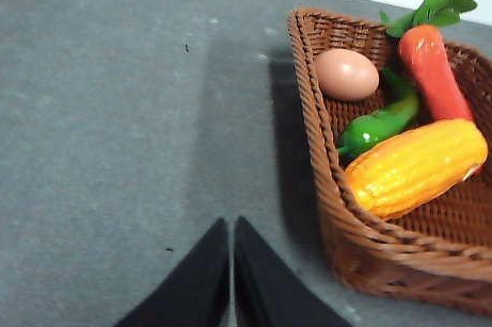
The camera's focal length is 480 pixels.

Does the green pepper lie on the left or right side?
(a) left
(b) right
b
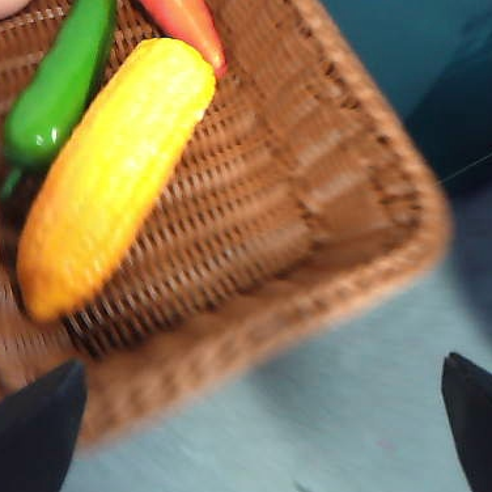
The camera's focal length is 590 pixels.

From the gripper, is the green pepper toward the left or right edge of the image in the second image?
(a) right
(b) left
b
